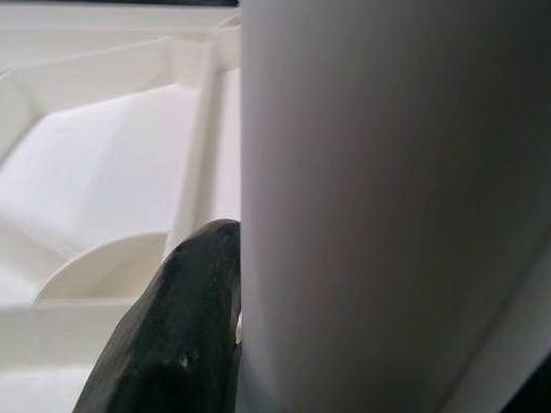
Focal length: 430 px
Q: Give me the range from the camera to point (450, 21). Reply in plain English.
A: Relative to the camera, point (450, 21) sits at a depth of 3.8 centimetres.
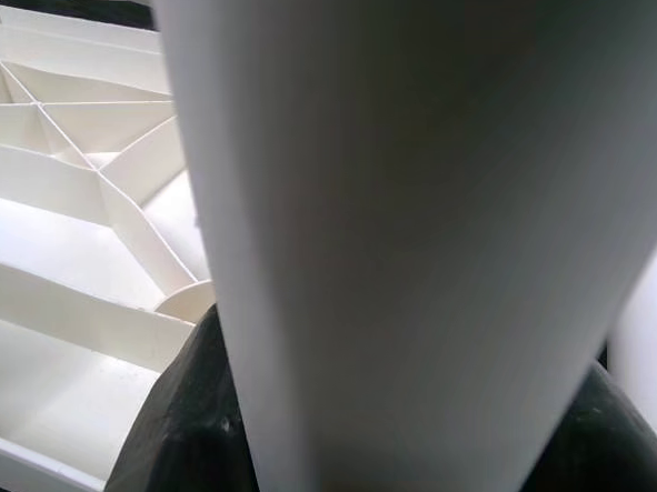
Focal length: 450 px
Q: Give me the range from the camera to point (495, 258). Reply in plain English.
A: Relative to the camera, point (495, 258) sits at a depth of 4.9 centimetres.
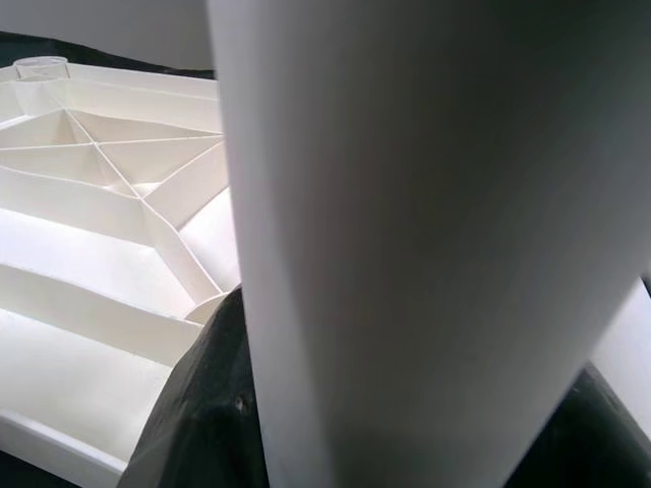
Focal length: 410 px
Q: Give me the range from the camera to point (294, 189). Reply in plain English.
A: Relative to the camera, point (294, 189) sits at a depth of 5.0 centimetres.
